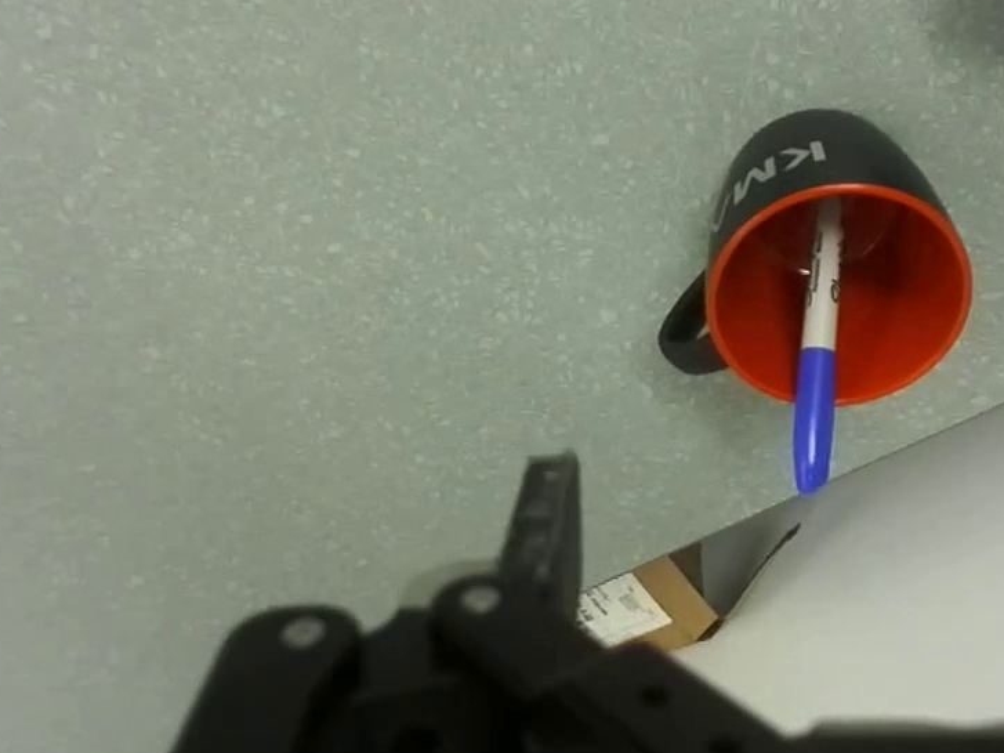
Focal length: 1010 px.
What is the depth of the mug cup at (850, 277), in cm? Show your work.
Physical size: about 9.3 cm
Edge pixels: (710, 218), (962, 324)
Size in pixels = sqrt((962 - 710)^2 + (324 - 218)^2) = 273 px
Depth = focal length * physical size / size in pixels = 1010 * 9.3 / 273 = 34.4 cm
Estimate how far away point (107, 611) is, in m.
0.587
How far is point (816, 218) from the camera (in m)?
0.372
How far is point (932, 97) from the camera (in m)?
0.385
